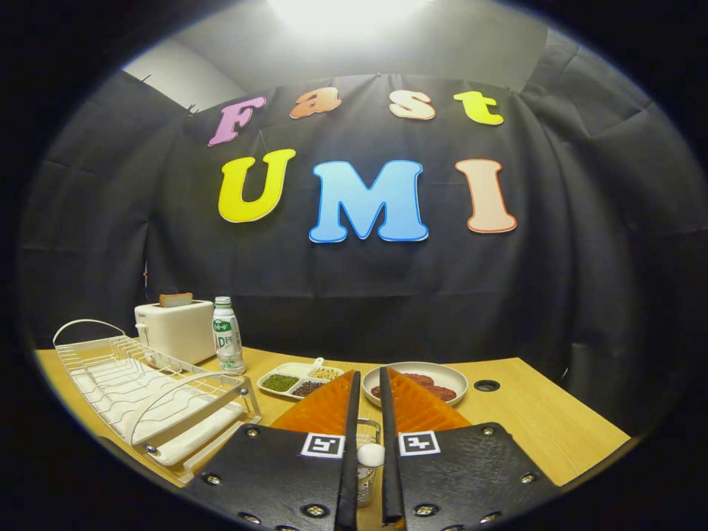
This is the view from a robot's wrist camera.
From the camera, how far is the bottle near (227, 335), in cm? 43.4cm or so.
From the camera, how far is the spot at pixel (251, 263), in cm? 74.0cm or so.
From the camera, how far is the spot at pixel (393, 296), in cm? 68.4cm or so.
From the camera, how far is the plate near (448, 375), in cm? 43.9cm or so.
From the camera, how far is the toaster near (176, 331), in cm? 39.2cm or so.
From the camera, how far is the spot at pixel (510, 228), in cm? 64.1cm or so.
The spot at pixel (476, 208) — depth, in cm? 66.8cm.
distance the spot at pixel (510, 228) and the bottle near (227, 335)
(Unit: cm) My estimate is 84.0cm.
